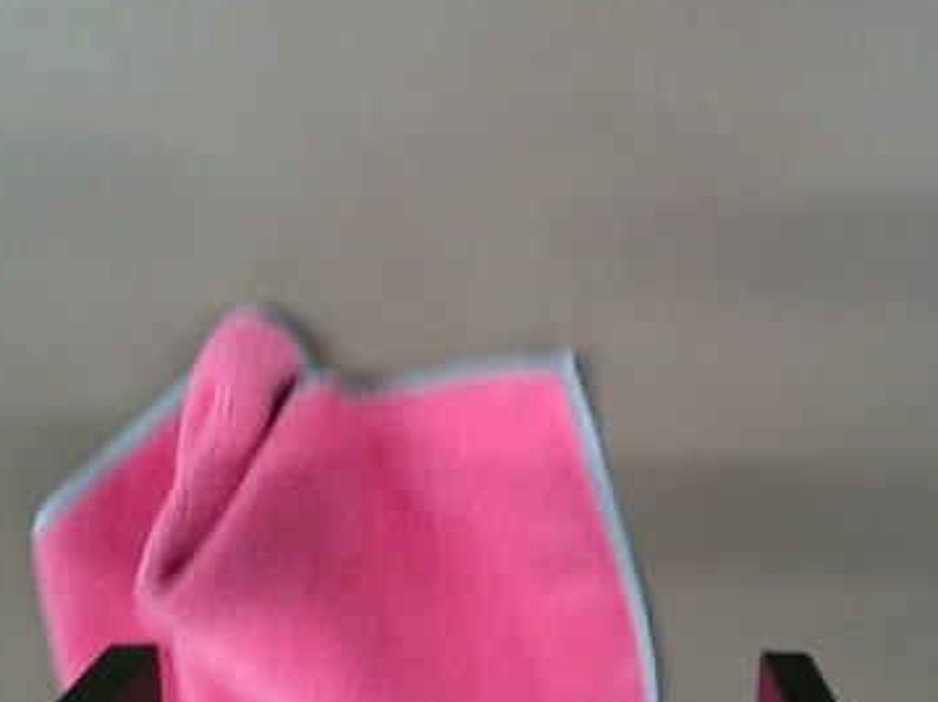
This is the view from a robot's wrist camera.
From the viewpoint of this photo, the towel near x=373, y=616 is 0.27 metres away.
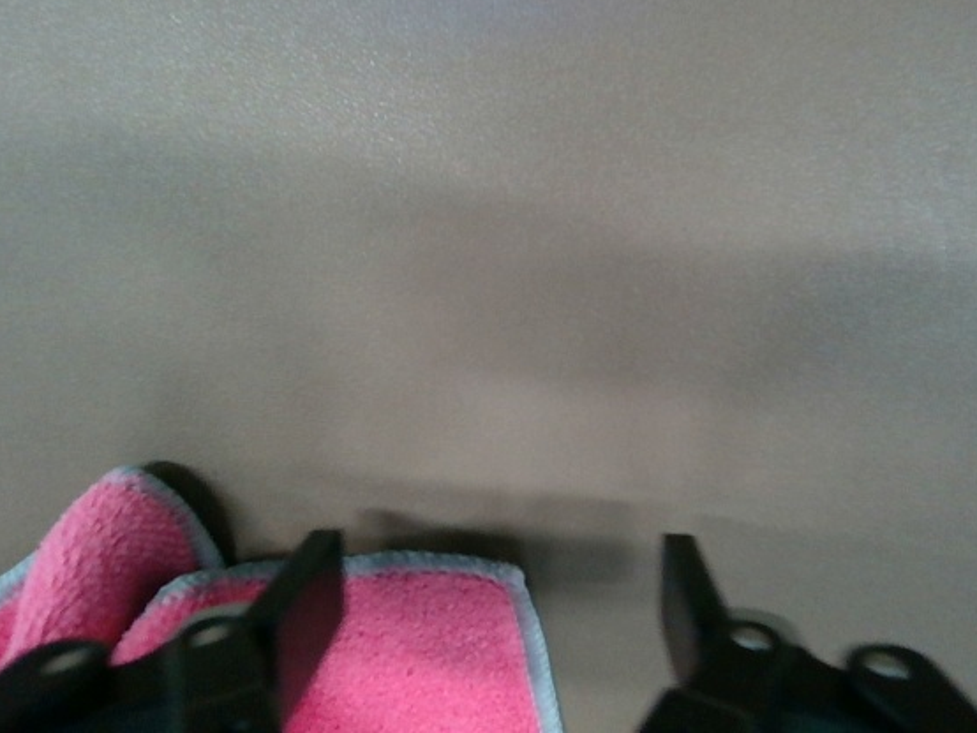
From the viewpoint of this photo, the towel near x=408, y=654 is 0.17 metres away.
